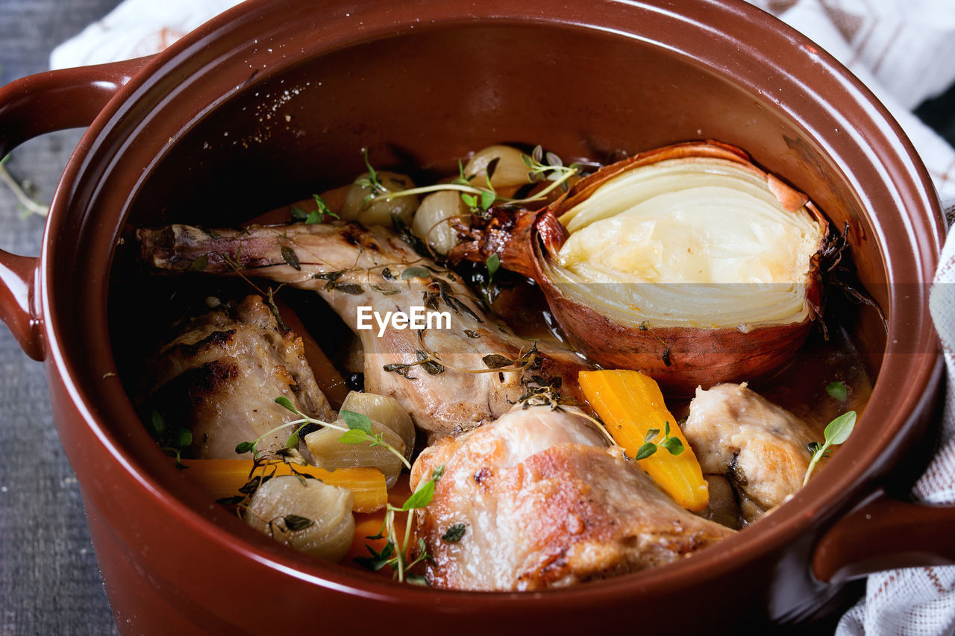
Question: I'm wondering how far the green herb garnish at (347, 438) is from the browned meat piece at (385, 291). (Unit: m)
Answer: 0.059 m

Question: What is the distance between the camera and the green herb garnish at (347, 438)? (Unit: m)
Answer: 0.353 m

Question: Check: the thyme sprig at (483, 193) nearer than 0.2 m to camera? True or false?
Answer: False

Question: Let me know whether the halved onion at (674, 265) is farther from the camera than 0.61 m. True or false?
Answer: False

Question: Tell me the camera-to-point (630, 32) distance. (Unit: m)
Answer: 0.400 m

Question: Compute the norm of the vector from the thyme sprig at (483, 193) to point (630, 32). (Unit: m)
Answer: 0.069 m

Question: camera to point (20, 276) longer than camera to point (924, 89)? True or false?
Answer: False

